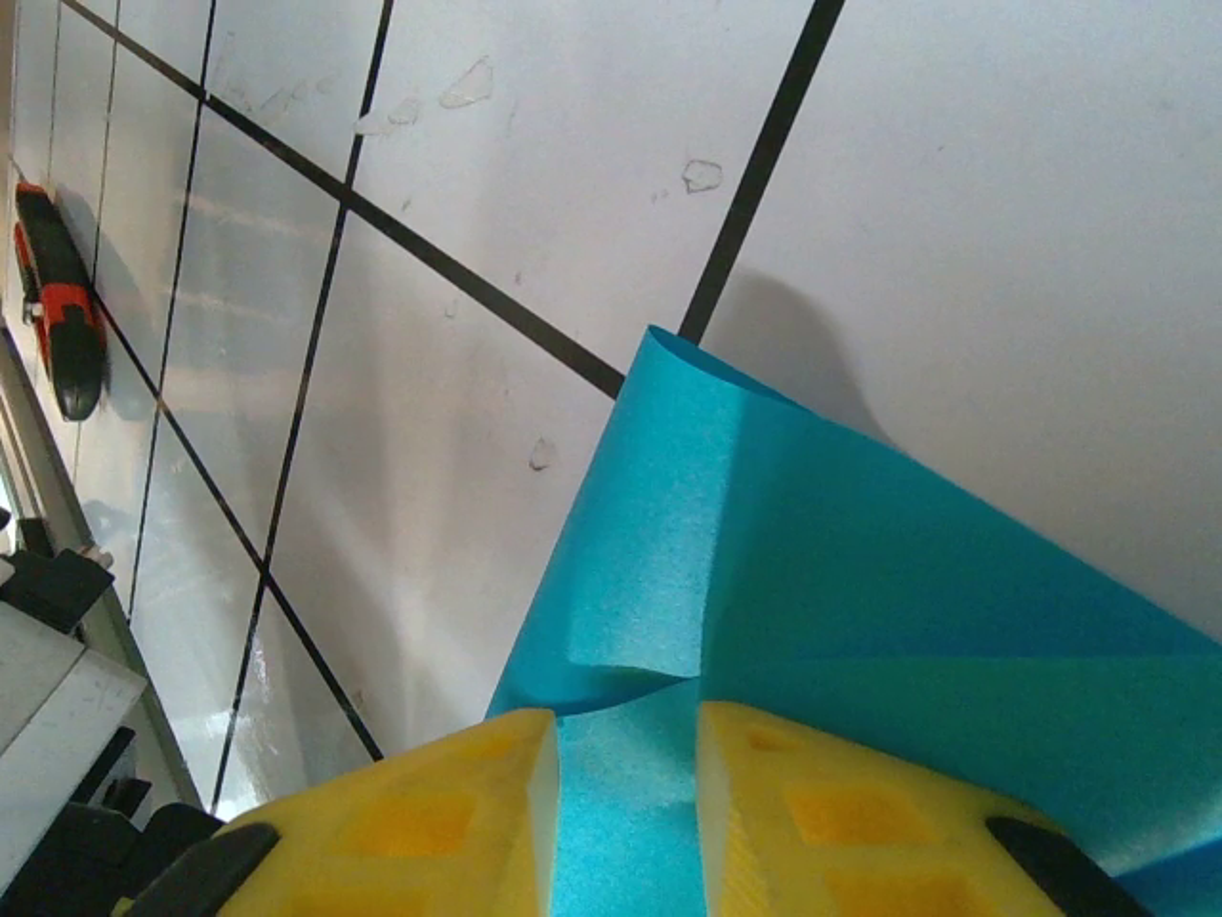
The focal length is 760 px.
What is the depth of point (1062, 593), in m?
0.068
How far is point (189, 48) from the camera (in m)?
0.224
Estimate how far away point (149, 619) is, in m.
0.275
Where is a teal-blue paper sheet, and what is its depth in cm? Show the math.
Position in the image: (757, 554)
Opposite edges: (526, 622), (1182, 622)
Apparent size = 1182 - 526 = 656 px
Real size: about 7.5 cm
Depth = focal length * real size / apparent size = 760 * 7.5 / 656 = 8.7 cm
